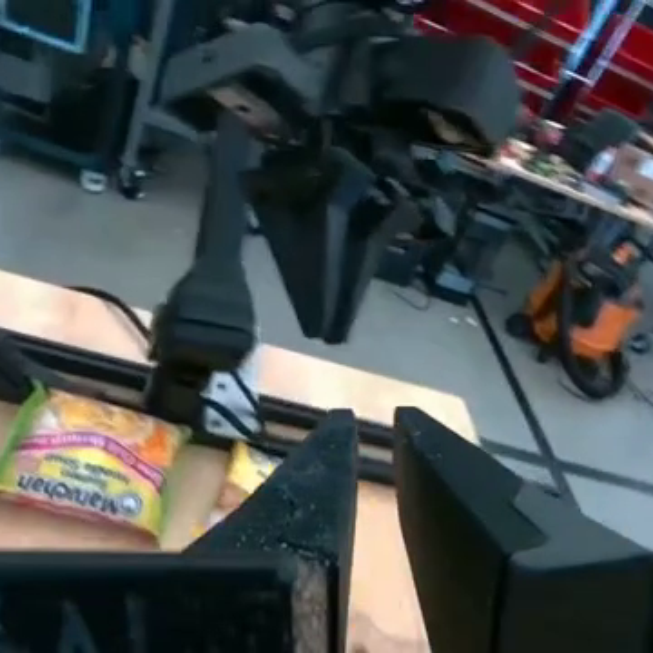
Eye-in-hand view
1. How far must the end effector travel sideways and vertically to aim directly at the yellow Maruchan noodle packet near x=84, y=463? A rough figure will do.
Left: 19 centimeters / down: 21 centimeters
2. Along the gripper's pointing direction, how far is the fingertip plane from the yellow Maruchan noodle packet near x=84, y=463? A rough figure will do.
About 30 centimeters
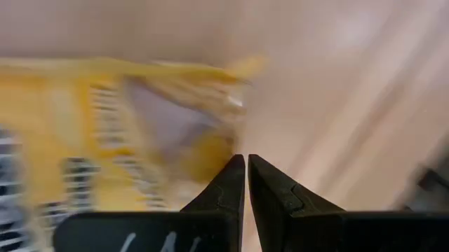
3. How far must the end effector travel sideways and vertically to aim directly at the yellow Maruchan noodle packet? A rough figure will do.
Left: 6 centimeters / up: 2 centimeters
